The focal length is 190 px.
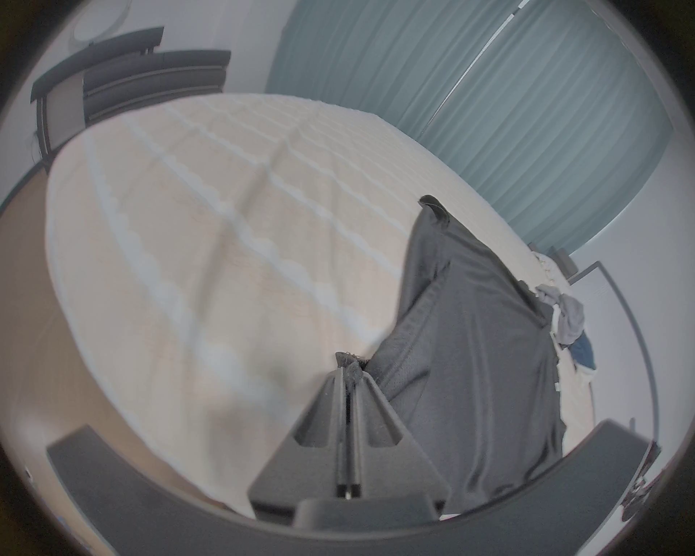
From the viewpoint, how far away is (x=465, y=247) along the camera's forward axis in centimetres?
28.7

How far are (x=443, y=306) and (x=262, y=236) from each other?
0.595 ft

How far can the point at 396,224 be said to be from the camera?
229 millimetres

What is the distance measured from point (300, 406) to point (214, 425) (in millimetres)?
48

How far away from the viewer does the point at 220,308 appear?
0.098 meters

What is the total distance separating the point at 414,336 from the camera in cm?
13.4

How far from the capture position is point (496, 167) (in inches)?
40.55

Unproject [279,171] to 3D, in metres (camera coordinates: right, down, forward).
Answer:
(-0.077, -0.122, 0.189)

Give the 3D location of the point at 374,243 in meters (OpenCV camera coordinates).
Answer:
(0.029, -0.035, 0.191)

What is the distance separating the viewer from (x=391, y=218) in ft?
0.763

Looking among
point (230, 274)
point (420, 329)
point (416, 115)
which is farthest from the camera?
point (416, 115)

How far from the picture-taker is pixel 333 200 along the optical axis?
201 millimetres

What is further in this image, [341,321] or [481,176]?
[481,176]

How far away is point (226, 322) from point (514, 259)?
0.756m

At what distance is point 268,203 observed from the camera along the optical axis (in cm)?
15.8

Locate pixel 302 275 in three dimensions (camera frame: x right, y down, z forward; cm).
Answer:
(-3.2, -0.2, 13.6)

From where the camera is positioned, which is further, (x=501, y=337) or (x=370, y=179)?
(x=370, y=179)

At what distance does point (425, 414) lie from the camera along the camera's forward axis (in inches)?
4.35

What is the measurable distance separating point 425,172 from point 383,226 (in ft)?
1.353

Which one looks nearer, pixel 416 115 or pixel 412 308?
pixel 412 308

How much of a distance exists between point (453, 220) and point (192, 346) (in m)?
0.406

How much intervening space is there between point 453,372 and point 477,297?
5.20 inches

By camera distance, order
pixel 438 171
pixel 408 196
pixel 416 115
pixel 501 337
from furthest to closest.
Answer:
pixel 416 115 → pixel 438 171 → pixel 408 196 → pixel 501 337
